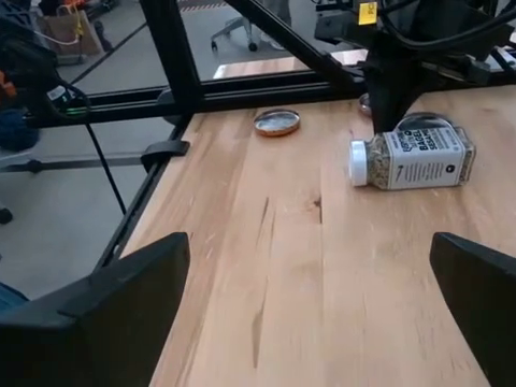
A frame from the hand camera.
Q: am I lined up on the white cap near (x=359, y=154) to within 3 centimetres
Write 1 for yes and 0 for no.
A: 0
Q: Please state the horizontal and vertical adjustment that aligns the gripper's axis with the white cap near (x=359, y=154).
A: right: 6.4 centimetres and down: 2.7 centimetres
